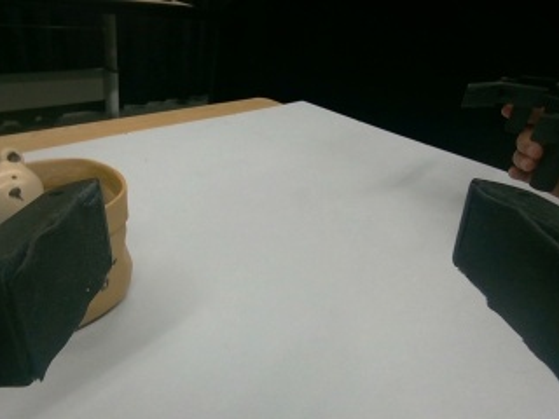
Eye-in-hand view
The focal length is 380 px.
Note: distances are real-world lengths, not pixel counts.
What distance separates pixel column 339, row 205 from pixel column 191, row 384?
10.2 in.

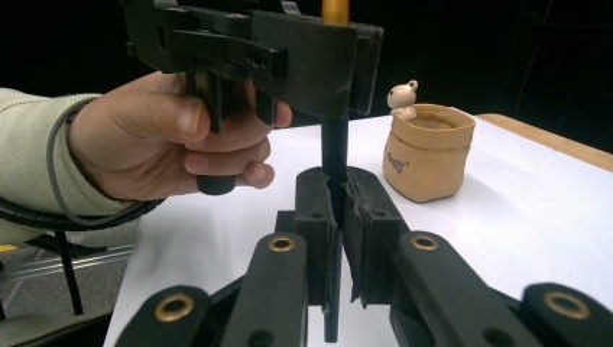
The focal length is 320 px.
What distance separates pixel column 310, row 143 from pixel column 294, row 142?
0.9 in.

